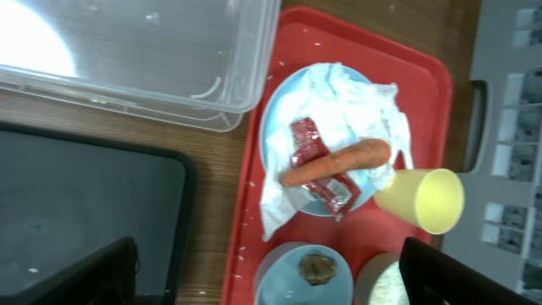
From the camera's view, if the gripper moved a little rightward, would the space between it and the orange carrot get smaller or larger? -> smaller
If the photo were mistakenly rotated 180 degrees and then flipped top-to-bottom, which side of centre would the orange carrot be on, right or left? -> left
